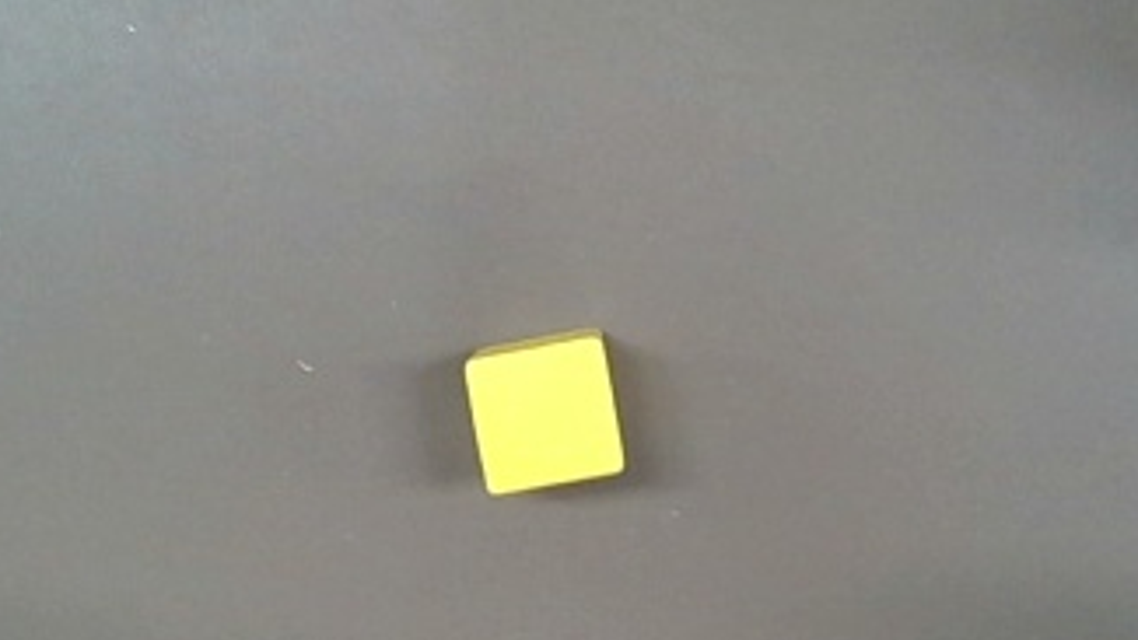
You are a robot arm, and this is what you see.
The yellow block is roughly 49 millimeters across.
